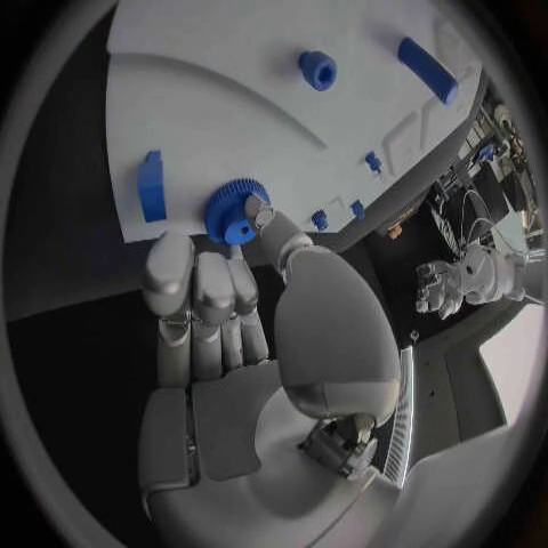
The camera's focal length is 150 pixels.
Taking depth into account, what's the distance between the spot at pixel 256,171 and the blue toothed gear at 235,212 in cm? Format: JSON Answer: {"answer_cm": 3.1}
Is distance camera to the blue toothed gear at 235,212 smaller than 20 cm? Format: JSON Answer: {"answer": true}
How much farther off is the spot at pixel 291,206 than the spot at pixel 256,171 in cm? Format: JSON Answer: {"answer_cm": 6.3}
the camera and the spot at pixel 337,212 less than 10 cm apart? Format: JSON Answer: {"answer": false}
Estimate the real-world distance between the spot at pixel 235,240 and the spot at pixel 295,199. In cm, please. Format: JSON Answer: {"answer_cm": 7.7}
